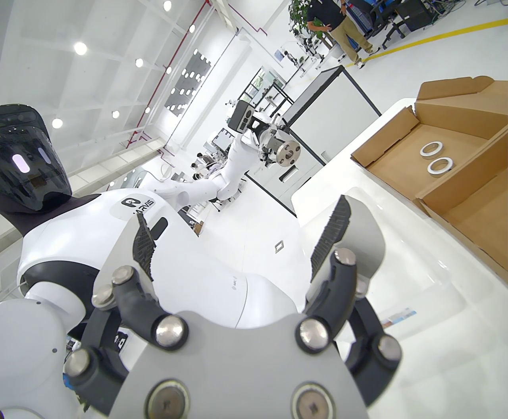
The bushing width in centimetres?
5.6 cm wide.
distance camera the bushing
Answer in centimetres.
About 38.9 cm.
